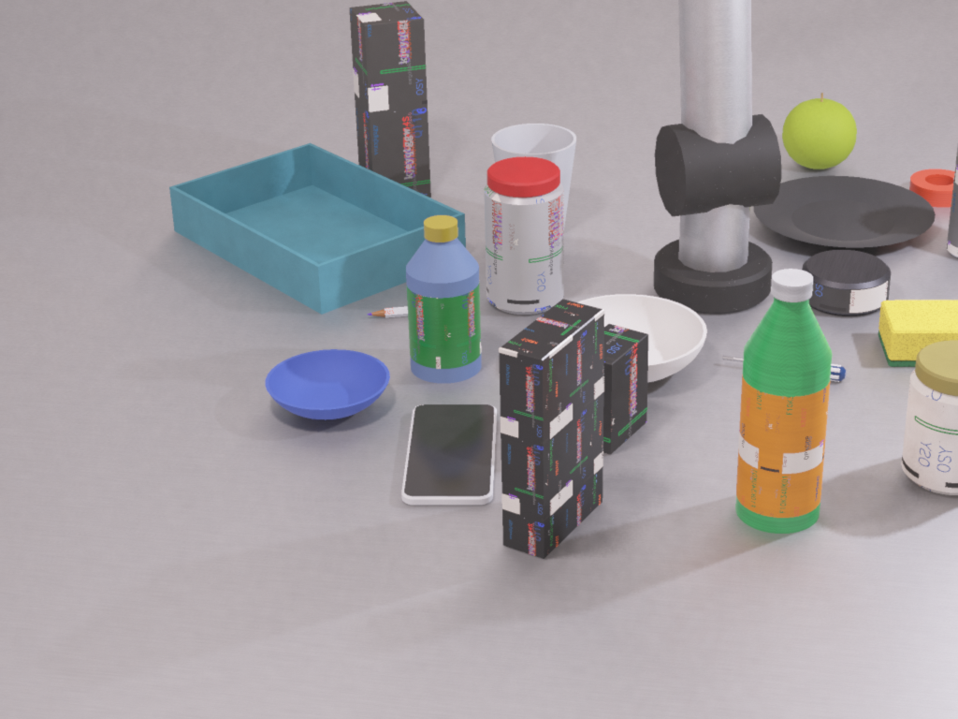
1. Check the length of the bottle at (783, 412). Measure in metres. Use a full sentence.
The length of the bottle at (783, 412) is about 0.2 m.
2. Check whether the bottle at (783, 412) measures more than 0.1 m from side to side. True or false?
False
3. What depth would a depth sensor at the camera report for the can at (848, 282) (metres)? Use a full sentence.
In camera coordinates, the can at (848, 282) has a depth of 1.7 m.
